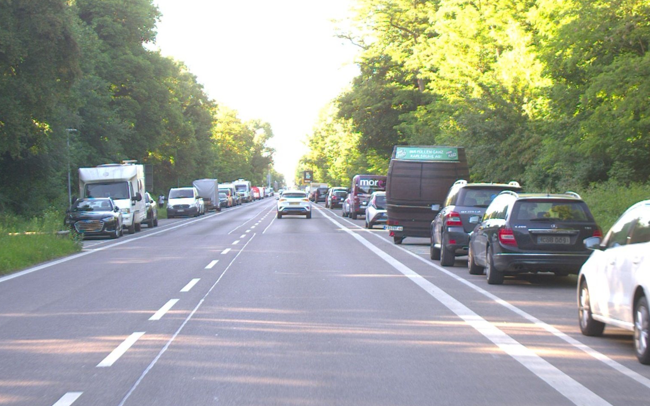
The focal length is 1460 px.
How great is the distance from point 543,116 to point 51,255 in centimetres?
3607

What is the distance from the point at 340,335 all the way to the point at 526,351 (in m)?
2.17

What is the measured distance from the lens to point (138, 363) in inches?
493

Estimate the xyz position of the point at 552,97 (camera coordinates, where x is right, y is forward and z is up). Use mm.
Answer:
(9885, 63738, 4576)

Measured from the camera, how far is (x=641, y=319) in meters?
13.1

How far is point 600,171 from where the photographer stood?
52909mm

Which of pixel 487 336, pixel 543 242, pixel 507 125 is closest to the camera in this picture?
pixel 487 336

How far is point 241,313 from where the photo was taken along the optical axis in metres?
17.7

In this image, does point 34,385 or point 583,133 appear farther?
point 583,133

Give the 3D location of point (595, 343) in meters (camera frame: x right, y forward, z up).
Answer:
(2.71, 14.70, -1.39)

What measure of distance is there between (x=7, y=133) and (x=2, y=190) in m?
14.2

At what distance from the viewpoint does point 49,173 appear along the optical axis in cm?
7530

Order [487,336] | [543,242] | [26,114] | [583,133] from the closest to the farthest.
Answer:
[487,336]
[543,242]
[26,114]
[583,133]

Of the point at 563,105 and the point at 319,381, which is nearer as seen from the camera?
the point at 319,381

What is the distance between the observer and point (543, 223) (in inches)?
880

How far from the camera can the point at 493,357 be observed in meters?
13.3

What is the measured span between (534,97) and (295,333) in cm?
5418

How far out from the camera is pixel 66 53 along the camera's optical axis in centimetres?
5018

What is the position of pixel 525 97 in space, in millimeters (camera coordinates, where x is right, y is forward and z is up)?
(9367, 68595, 4898)

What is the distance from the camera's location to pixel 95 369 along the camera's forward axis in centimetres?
1221

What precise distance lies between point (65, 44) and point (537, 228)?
30.8m

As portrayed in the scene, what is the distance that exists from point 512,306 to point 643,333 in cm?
573

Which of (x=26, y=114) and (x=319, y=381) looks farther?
(x=26, y=114)
